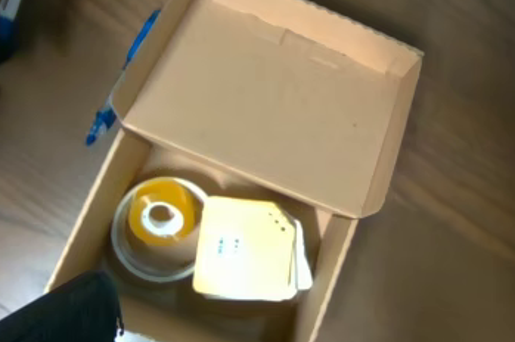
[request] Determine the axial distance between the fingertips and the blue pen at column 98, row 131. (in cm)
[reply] Estimated 32.6 centimetres.
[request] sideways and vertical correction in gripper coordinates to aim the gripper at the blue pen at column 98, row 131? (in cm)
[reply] Move the gripper 20.8 centimetres to the left and 11.1 centimetres down.
